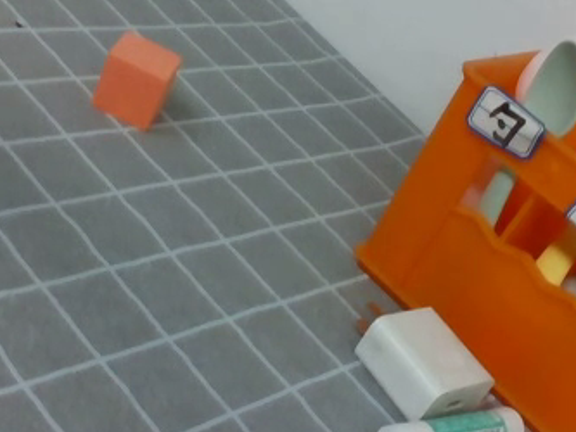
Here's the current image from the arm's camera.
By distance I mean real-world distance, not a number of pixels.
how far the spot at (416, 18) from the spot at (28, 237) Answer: 39.9 cm
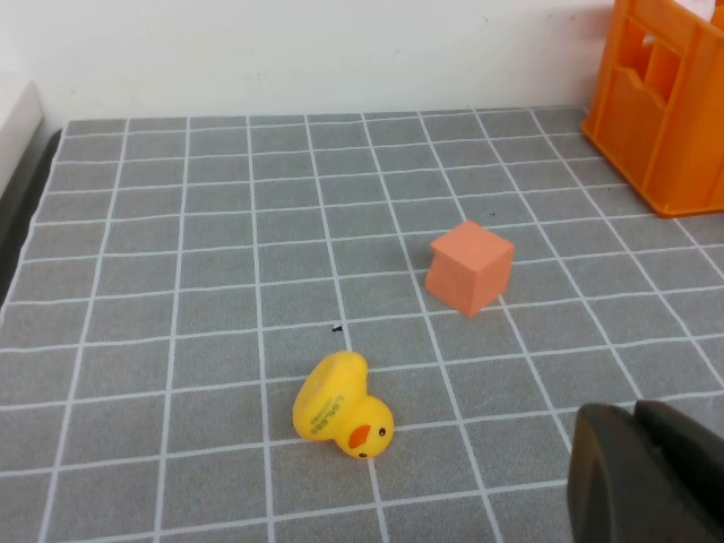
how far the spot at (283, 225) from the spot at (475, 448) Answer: 22.5 cm
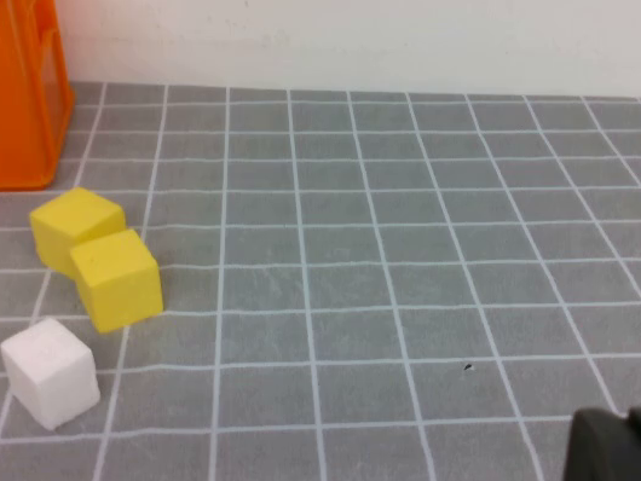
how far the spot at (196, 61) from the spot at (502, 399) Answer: 39.8 cm
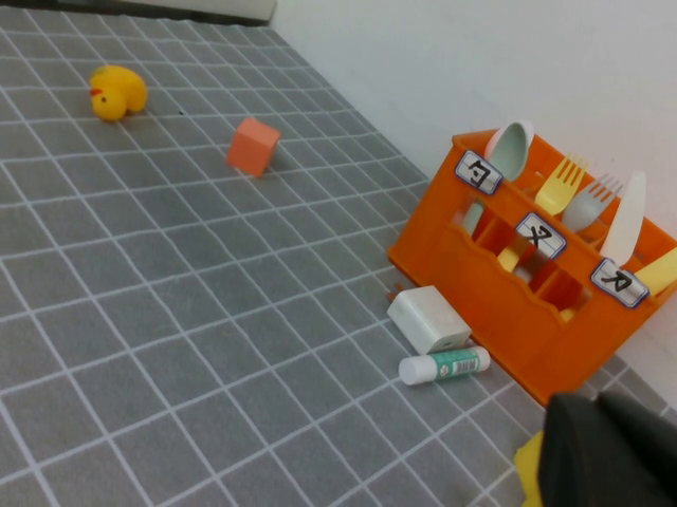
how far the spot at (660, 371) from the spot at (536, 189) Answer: 23.7 cm
